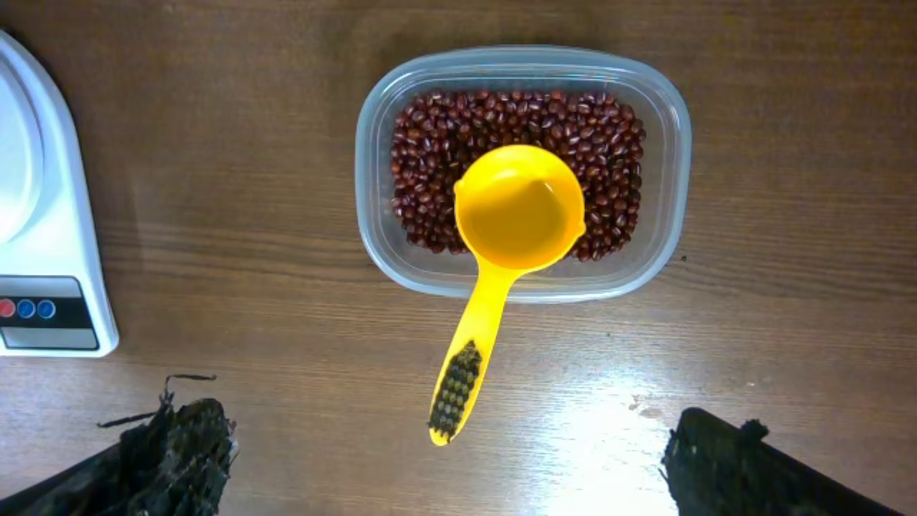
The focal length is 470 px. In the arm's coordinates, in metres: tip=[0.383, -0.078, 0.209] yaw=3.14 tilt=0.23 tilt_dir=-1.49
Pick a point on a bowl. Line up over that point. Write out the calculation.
Bowl: at (546, 69)
Where the gripper would land: (462, 255)
Offset right in the picture ≈ 0.040 m
Offset up in the picture ≈ 0.097 m
Picture right, in the arm's axes = (cos(yaw), sin(yaw)) = (cos(3.14), sin(3.14)) = (-1.000, 0.002)
Picture up, in the arm's axes = (-sin(yaw), cos(yaw)) = (-0.002, -1.000)
Move = offset right × picture right + offset up × picture up = 0.040 × (-1.000, 0.002) + 0.097 × (-0.002, -1.000) = (-0.040, -0.097) m
Goal = tip + move = (0.383, -0.078) + (-0.040, -0.097) = (0.343, -0.175) m
Distance to move = √((-0.040)² + (-0.097)²) = 0.105 m
Lined up already (within 0.02 m)? 0.105 ≥ 0.02, so no
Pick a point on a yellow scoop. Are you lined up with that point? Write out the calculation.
Yellow scoop: at (520, 209)
Where the gripper would land: (462, 255)
Offset right in the picture ≈ 0.030 m
Offset up in the picture ≈ 0.030 m
Picture right, in the arm's axes = (cos(yaw), sin(yaw)) = (cos(3.14), sin(3.14)) = (-1.000, 0.002)
Picture up, in the arm's axes = (-sin(yaw), cos(yaw)) = (-0.002, -1.000)
Move = offset right × picture right + offset up × picture up = 0.030 × (-1.000, 0.002) + 0.030 × (-0.002, -1.000) = (-0.030, -0.030) m
Goal = tip + move = (0.383, -0.078) + (-0.030, -0.030) = (0.353, -0.108) m
Distance to move = √((-0.030)² + (-0.030)²) = 0.042 m
Lined up (within 0.02 m)? 0.042 ≥ 0.02, so no
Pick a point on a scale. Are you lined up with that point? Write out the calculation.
Scale: at (55, 310)
Where the gripper would land: (462, 255)
Offset right in the picture ≈ -0.275 m
Offset up in the picture ≈ -0.042 m
Picture right, in the arm's axes = (cos(yaw), sin(yaw)) = (cos(3.14), sin(3.14)) = (-1.000, 0.002)
Picture up, in the arm's axes = (-sin(yaw), cos(yaw)) = (-0.002, -1.000)
Move = offset right × picture right + offset up × picture up = -0.275 × (-1.000, 0.002) + (-0.042) × (-0.002, -1.000) = (0.275, 0.041) m
Goal = tip + move = (0.383, -0.078) + (0.275, 0.041) = (0.658, -0.037) m
Distance to move = √(0.275² + 0.041²) = 0.278 m
Lined up (within 0.02 m)? 0.278 ≥ 0.02, so no
